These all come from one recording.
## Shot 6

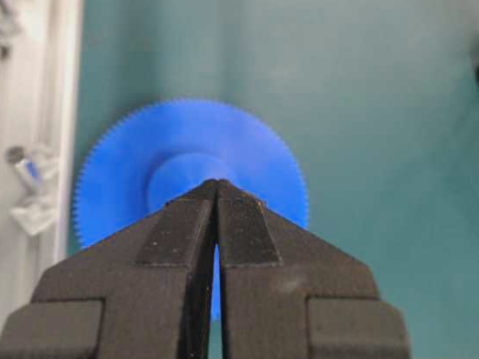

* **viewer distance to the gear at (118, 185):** 0.354 m
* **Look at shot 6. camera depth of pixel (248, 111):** 0.397 m
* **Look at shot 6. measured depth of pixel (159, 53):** 0.409 m
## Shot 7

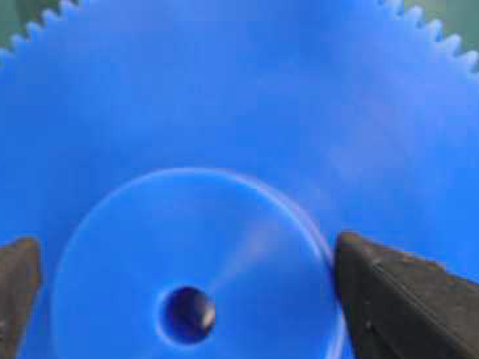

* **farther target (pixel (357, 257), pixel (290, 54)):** Pixel (290, 54)
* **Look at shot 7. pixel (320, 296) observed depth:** 0.163 m
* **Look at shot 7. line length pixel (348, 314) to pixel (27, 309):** 0.063 m
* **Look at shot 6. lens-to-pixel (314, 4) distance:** 0.449 m
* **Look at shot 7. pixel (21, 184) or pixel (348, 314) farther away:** Pixel (21, 184)
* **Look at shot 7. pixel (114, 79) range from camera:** 0.176 m
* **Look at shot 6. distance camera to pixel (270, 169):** 0.374 m
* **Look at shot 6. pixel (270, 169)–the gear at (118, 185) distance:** 0.101 m
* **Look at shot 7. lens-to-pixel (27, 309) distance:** 0.162 m
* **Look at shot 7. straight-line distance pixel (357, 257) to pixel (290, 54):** 0.049 m
